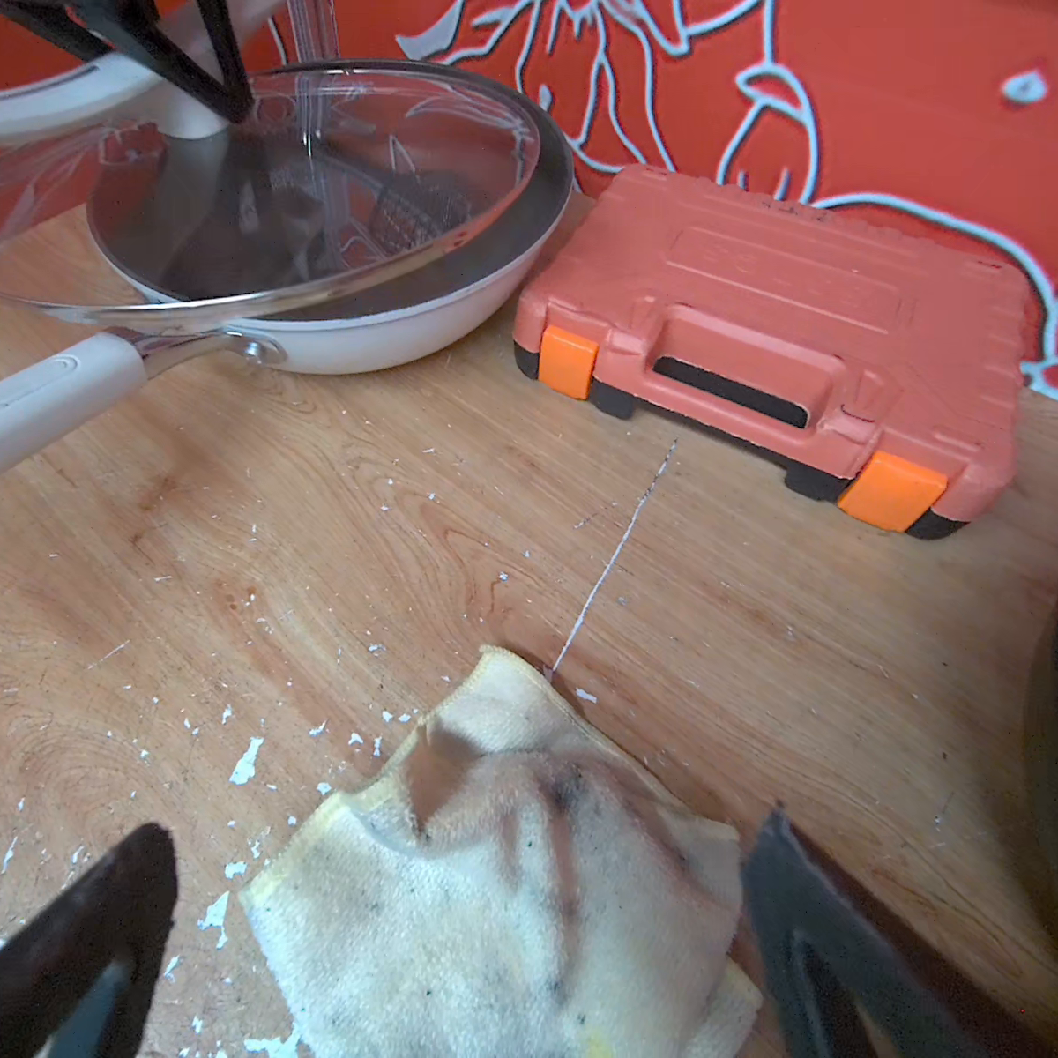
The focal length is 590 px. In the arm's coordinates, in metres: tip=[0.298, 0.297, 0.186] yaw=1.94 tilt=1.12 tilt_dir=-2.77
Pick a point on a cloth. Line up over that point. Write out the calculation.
Cloth: pixel (496, 905)
Where the gripper would land: (470, 938)
Offset right in the image ~ 0.010 m
Offset up in the image ~ 0.010 m
Image right, in the arm's axes = (cos(yaw), sin(yaw)) = (cos(1.94), sin(1.94)) = (-0.361, 0.933)
Image up, in the arm's axes = (-sin(yaw), cos(yaw)) = (-0.933, -0.361)
Move = offset right * image right + offset up * image up = 0.010 * (-0.361, 0.933) + 0.010 * (-0.933, -0.361) = (-0.013, 0.006) m
New position = tip + move = (0.298, 0.297) + (-0.013, 0.006) = (0.285, 0.303) m
Length of the move = sqrt((-0.013)**2 + 0.006**2) = 0.014 m
Already lined up (within 0.02 m)? 0.014 < 0.02, so yes
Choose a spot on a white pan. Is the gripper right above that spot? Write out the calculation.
White pan: pixel (373, 317)
Where the gripper would land: (470, 938)
Offset right in the image ~ -0.051 m
Offset up in the image ~ 0.249 m
Image right, in the arm's axes = (cos(yaw), sin(yaw)) = (cos(1.94), sin(1.94)) = (-0.361, 0.933)
Image up, in the arm's axes = (-sin(yaw), cos(yaw)) = (-0.933, -0.361)
Move = offset right * image right + offset up * image up = -0.051 * (-0.361, 0.933) + 0.249 * (-0.933, -0.361) = (-0.214, -0.137) m
New position = tip + move = (0.298, 0.297) + (-0.214, -0.137) = (0.084, 0.160) m
Length of the move = sqrt((-0.214)**2 + (-0.137)**2) = 0.254 m
Lined up (within 0.02 m)? 0.254 >= 0.02, so no
